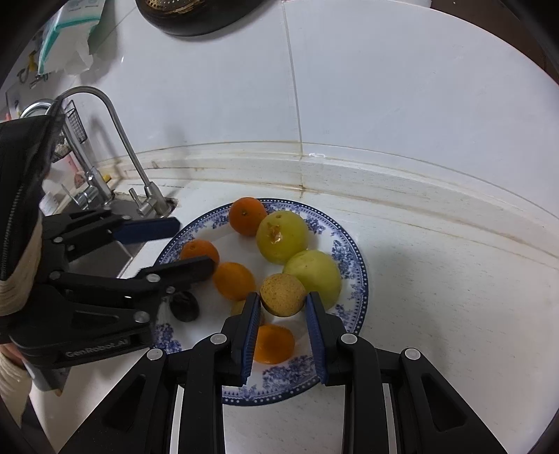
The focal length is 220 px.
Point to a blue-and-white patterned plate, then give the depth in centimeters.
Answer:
(353, 258), 18.3 centimeters

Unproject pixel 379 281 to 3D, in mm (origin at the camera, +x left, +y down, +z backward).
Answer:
(-87, 38, -177)

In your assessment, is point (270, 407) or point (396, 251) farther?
point (396, 251)

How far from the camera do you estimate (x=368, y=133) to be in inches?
7.88

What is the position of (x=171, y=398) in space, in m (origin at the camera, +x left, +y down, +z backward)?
(0.039, 0.056, -0.053)

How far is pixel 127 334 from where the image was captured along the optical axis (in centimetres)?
6.9

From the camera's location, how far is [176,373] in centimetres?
6.0

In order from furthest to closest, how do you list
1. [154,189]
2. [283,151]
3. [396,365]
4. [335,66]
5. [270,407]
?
[154,189] > [283,151] > [335,66] > [270,407] > [396,365]

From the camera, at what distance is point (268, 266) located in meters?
0.20

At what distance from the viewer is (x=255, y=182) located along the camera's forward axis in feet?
0.99

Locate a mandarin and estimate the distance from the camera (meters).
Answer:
[247,216], 0.211 meters

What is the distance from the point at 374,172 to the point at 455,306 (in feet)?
0.55

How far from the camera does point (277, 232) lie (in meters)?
0.17

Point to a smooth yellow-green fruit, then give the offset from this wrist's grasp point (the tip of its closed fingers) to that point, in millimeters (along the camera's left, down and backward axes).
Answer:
(314,276), offset (-21, -12, -15)

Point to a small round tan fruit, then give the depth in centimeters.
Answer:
(283, 294), 11.3 centimeters

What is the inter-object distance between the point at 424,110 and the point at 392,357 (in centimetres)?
21.8

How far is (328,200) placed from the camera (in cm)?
25.8

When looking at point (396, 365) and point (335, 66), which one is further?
point (335, 66)

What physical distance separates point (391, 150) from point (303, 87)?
0.388 ft

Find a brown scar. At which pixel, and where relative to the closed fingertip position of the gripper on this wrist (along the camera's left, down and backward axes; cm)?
(274, 233), offset (0.8, -4.1, -4.1)

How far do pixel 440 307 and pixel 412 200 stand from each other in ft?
0.43

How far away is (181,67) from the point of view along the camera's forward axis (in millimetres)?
197
